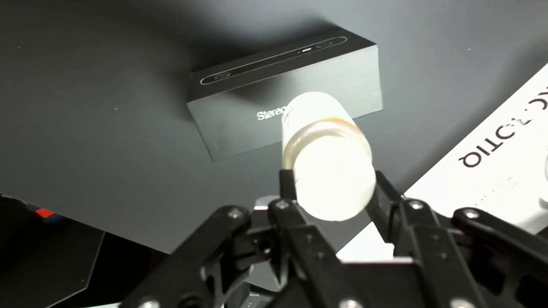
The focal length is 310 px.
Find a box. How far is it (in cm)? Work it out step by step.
Pixel: (242, 91)
Edges: (194, 119), (378, 64)
Apparent size = √((378 − 194)² + (119 − 64)²) = 192 px
Physical size ≈ 19.7 cm
Distance = focal length × physical size / apparent size = 310 × 19.7 / 192 = 31.8 cm
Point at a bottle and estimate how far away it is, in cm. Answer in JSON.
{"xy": [326, 148], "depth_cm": 16.7}
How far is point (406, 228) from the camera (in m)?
0.112
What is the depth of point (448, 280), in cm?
7.8
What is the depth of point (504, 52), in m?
0.467
